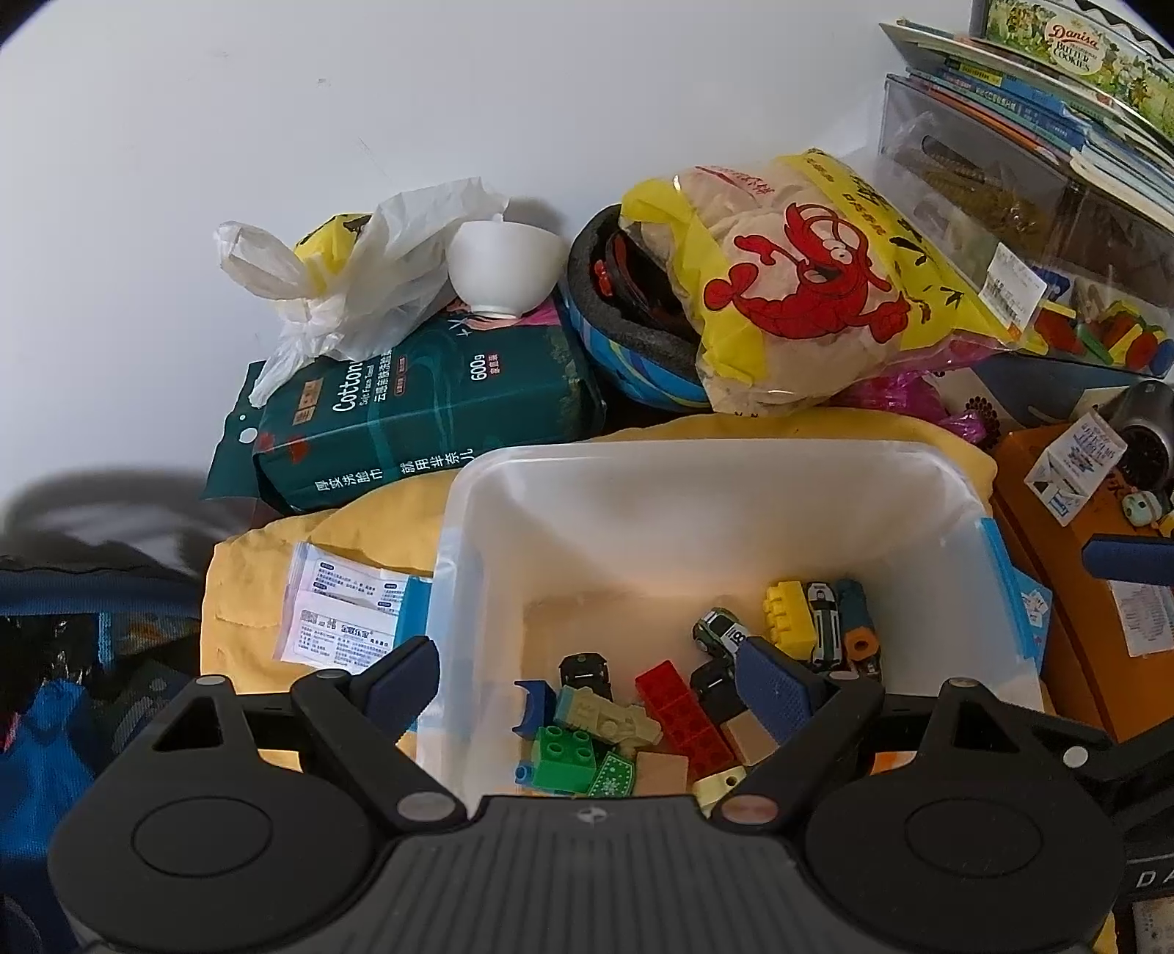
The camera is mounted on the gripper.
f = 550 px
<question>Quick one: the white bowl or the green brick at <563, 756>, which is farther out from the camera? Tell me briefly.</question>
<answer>The white bowl, I'd say.</answer>
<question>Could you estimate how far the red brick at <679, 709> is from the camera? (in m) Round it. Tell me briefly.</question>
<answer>Around 0.31 m.</answer>
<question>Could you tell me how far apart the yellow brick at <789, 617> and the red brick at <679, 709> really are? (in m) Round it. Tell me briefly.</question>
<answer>Somewhere around 0.09 m.</answer>
